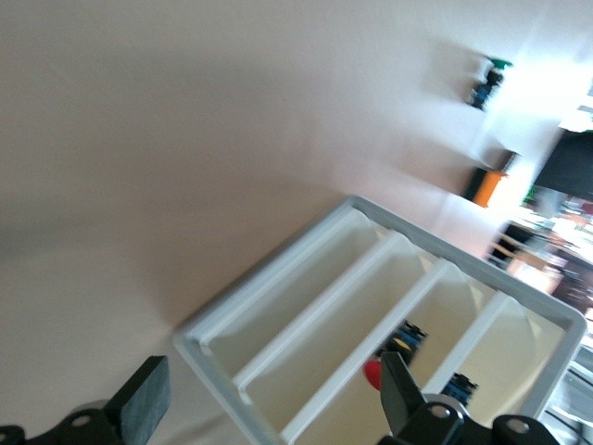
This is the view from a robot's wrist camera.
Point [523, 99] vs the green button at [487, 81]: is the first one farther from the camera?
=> yes
